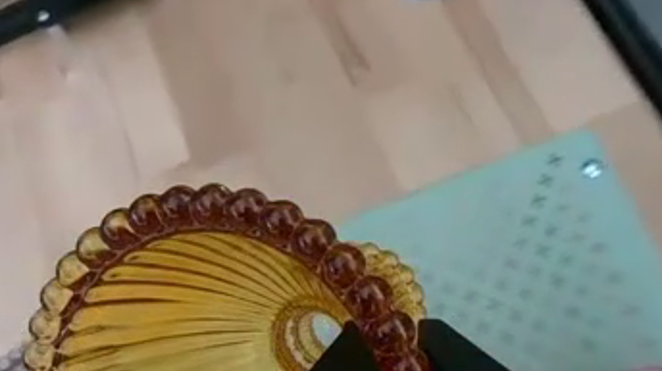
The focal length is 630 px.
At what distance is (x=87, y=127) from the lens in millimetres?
536

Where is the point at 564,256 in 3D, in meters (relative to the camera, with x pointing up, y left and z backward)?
(-0.050, -0.163, -0.429)

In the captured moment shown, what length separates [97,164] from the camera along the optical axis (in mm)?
520

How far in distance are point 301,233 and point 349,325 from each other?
1.7 cm

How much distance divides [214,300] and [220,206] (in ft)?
0.07

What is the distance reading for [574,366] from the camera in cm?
39.9

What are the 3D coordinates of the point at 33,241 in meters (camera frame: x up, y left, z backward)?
(-0.046, 0.241, -0.504)

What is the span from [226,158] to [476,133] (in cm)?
19.6

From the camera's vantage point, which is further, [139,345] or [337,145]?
[337,145]

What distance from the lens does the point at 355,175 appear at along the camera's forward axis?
18.87 inches

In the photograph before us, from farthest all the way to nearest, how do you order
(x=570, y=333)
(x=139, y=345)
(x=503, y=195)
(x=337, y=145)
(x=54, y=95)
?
(x=54, y=95) → (x=337, y=145) → (x=503, y=195) → (x=570, y=333) → (x=139, y=345)

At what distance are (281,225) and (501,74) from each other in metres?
0.42

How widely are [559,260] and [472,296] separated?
65 mm

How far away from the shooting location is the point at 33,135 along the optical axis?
0.54m

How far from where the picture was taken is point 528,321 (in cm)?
41.6

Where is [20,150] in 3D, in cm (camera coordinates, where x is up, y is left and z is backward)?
(2.9, 26.7, -53.8)

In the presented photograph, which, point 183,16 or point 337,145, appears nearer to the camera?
point 337,145

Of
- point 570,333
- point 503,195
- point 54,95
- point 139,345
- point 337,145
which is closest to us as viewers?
point 139,345

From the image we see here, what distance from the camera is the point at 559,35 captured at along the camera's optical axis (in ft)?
1.63

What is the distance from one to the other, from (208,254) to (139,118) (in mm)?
447

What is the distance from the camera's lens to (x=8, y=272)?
49.7cm

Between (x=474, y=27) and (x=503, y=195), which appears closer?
(x=503, y=195)

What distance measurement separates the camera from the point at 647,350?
1.299 feet
